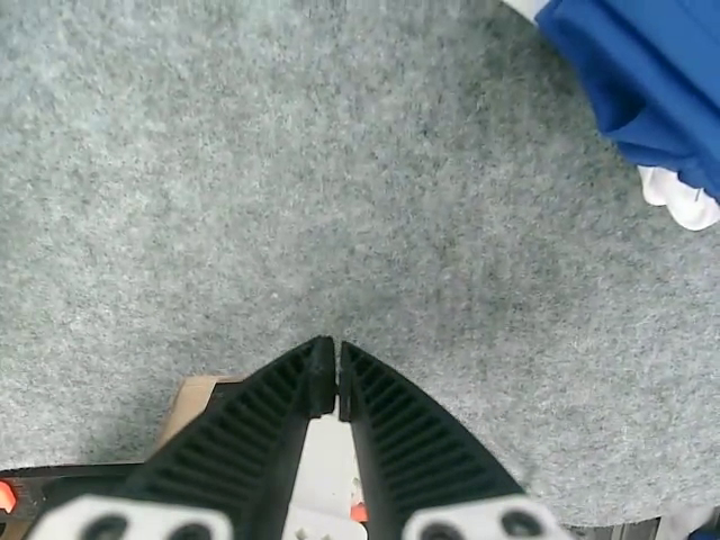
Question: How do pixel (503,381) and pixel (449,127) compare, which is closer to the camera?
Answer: pixel (449,127)

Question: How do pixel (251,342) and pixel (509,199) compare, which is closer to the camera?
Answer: pixel (509,199)

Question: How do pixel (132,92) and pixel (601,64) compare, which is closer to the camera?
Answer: pixel (601,64)

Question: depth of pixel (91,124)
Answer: 18.1 cm

